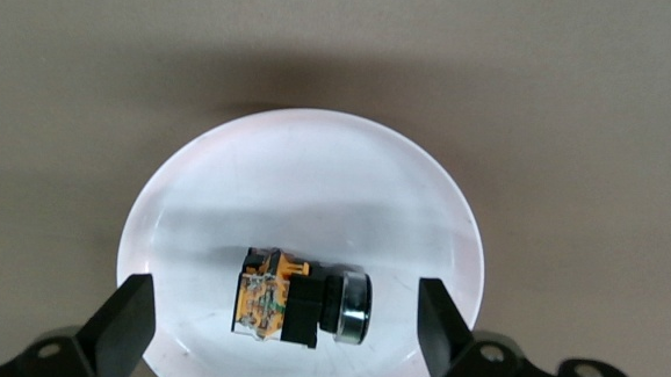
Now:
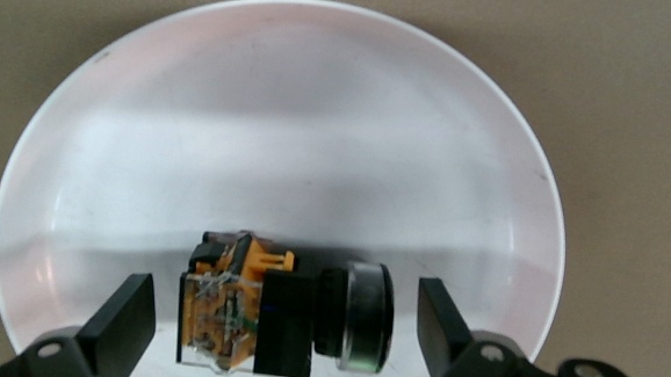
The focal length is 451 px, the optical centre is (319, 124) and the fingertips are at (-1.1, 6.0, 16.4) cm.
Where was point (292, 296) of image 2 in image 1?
[307, 291]
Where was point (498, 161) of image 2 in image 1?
[445, 209]
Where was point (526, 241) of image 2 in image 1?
[462, 262]
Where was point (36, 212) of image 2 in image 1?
[143, 231]
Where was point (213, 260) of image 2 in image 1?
[256, 266]
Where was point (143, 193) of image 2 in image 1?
[211, 219]
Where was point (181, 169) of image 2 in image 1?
[237, 206]
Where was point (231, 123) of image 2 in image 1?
[272, 178]
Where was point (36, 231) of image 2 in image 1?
[142, 242]
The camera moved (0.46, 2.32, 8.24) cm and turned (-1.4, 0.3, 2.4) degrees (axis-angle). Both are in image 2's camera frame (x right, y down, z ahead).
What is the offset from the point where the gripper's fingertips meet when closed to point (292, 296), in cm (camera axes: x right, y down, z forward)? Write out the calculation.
In image 1: (307, 291)
Lens distortion: small
Without the rotation = (307, 291) rotated by (1.4, -0.3, -2.4) degrees = (311, 279)
Parallax in x = 311 − 292 = 19 px
Pixels from centre = 311 − 319 = -8 px
Depth = (focal length × move right − pixels from centre × move ahead) / parallax = (451 × 0.46 − (-8) × 8.24) / 19 = (207.46 − (-65.92)) / 19 = 273.38 / 19 = 14.4 cm
Right of the camera = (x − centre x) × depth / focal length = (292 − 319) × 14.4 / 451 = -0.9 cm
Down from the camera = (y − centre y) × depth / focal length = (296 − 124) × 14.4 / 451 = 5.5 cm
From the fingertips = (right, down, depth) − fingertips = (-0.9, 5.5, 14.4) − (-1.1, 6.0, 16.4) = (0.2, -0.5, -2.0) cm
Would closing now pinch that exact spot? yes
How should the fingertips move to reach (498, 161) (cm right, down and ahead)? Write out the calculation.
In image 1: (445, 209)
Lens distortion: small
Without the rotation = (445, 209) rotated by (1.4, -0.3, -2.4) degrees = (445, 192)
Parallax in x = 445 − 498 = -53 px
Pixels from centre = 445 − 319 = 126 px
Depth = (focal length × move right − pixels from centre × move ahead) / parallax = (451 × 0.46 − 126 × 8.24) / (-53) = (207.46 − 1038.24) / (-53) = -830.78 / (-53) = 15.7 cm
Right of the camera = (x − centre x) × depth / focal length = (498 − 319) × 15.7 / 451 = 6.2 cm
Down from the camera = (y − centre y) × depth / focal length = (161 − 124) × 15.7 / 451 = 1.3 cm
From the fingertips = (right, down, depth) − fingertips = (6.2, 1.3, 15.7) − (-1.1, 6.0, 16.4) = (7.3, -4.7, -0.7) cm
Would closing now pinch that exact spot? no
